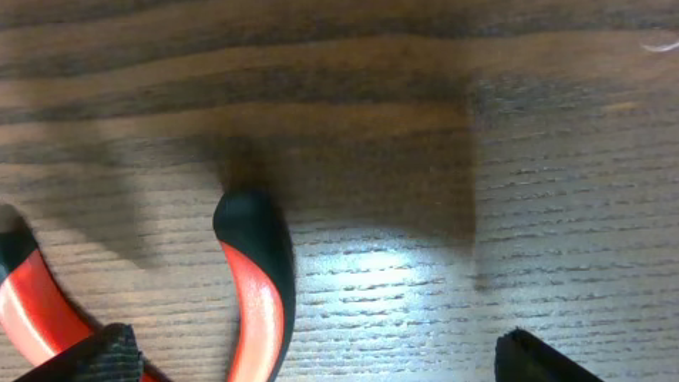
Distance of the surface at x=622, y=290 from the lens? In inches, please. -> 4.4
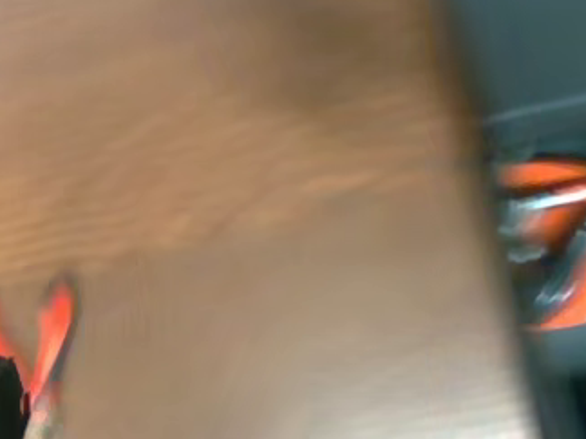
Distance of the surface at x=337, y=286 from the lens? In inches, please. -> 14.8
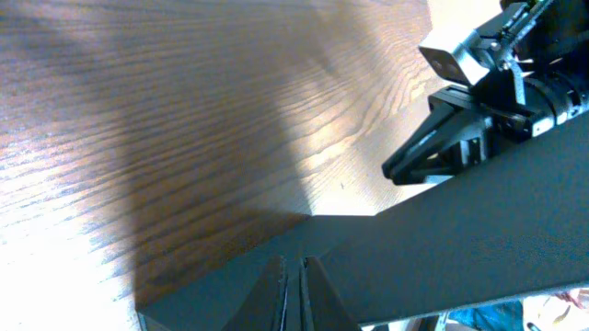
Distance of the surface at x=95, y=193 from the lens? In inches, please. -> 7.6
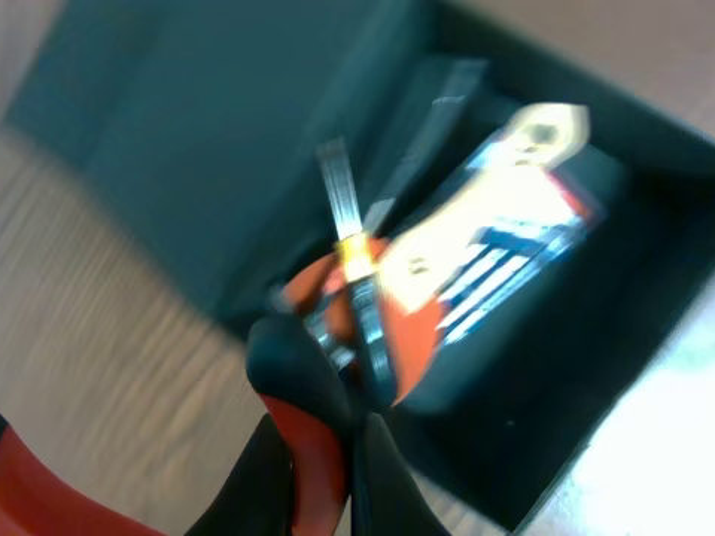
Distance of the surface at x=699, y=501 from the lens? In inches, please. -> 11.4
